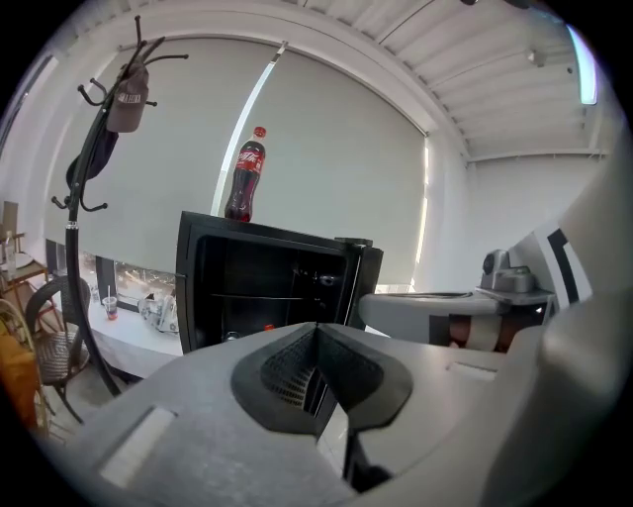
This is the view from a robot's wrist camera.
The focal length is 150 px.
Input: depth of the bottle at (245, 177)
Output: Seen from the camera, the bottle at (245, 177) lies at a depth of 28.7 cm.
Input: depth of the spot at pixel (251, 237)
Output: Seen from the camera, the spot at pixel (251, 237) lies at a depth of 25.3 cm.
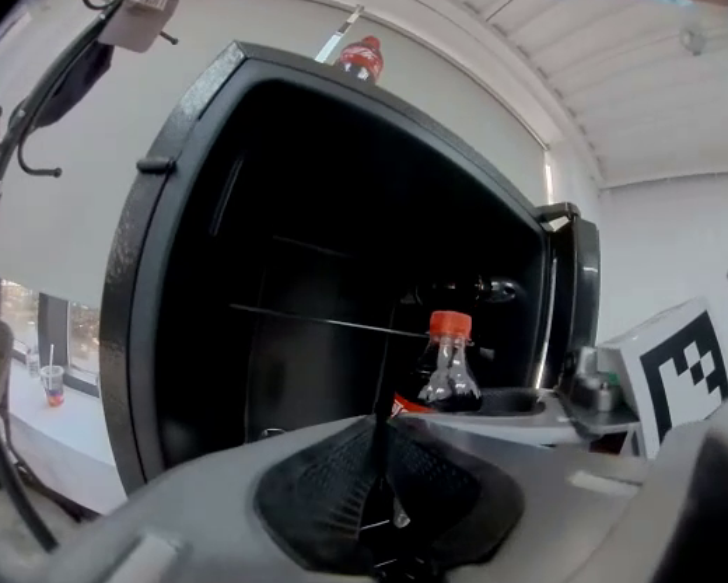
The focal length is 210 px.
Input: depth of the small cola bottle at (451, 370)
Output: Seen from the camera, the small cola bottle at (451, 370) lies at a depth of 11.2 cm.
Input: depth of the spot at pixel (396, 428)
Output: Seen from the camera, the spot at pixel (396, 428) lies at a depth of 8.6 cm.
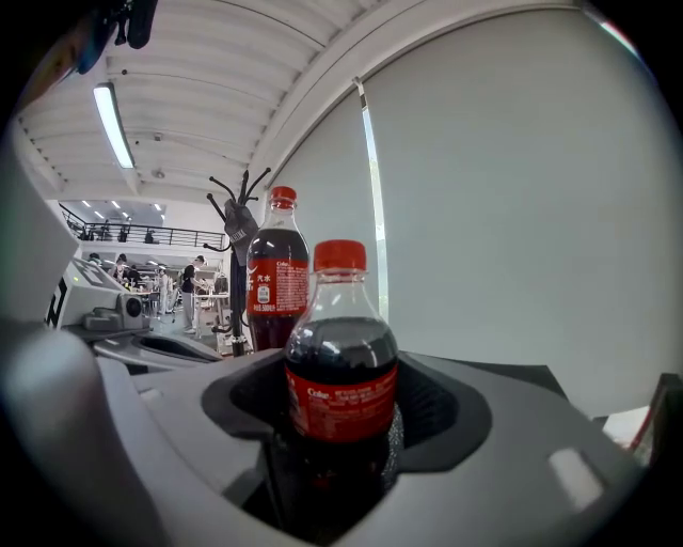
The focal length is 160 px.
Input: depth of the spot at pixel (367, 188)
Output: Seen from the camera, the spot at pixel (367, 188) lies at a depth of 68.7 cm.
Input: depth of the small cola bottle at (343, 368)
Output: Seen from the camera, the small cola bottle at (343, 368) lies at a depth of 7.2 cm.
